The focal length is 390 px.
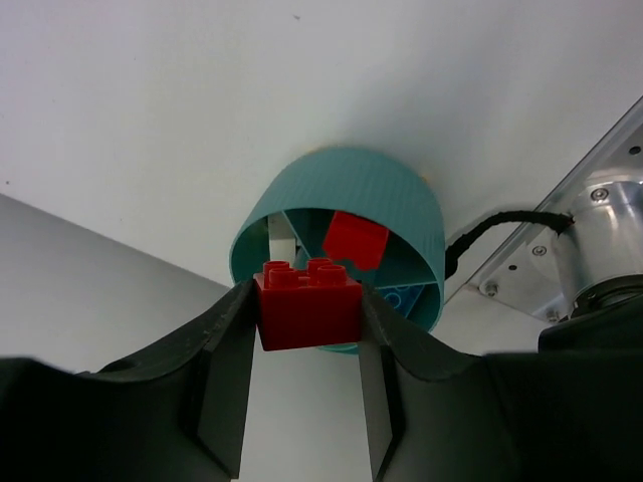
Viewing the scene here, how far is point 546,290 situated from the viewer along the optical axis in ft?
1.04

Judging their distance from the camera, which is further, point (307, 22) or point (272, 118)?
point (272, 118)

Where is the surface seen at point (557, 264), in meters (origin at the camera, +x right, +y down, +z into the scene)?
(0.169, 0.017, 0.286)

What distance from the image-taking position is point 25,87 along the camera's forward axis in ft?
1.11

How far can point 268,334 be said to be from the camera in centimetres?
11.9

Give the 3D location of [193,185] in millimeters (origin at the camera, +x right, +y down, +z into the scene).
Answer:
(-122, -52, 364)

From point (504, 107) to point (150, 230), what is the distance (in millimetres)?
359

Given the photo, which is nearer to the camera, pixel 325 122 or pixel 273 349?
pixel 273 349

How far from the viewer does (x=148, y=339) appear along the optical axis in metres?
0.47

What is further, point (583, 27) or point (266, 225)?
point (266, 225)

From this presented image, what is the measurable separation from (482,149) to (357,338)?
0.20 metres

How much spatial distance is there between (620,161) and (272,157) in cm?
24.2

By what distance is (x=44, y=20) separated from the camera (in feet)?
0.96

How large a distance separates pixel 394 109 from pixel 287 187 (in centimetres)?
9.3

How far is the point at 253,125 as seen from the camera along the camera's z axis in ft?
1.00

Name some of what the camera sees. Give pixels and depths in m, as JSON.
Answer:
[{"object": "red lego", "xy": [307, 307], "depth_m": 0.120}, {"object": "blue lego", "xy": [404, 298], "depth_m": 0.303}, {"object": "round teal bowl", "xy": [388, 196], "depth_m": 0.239}]

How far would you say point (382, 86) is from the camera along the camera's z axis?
262mm

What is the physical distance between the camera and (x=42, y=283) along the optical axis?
473 millimetres
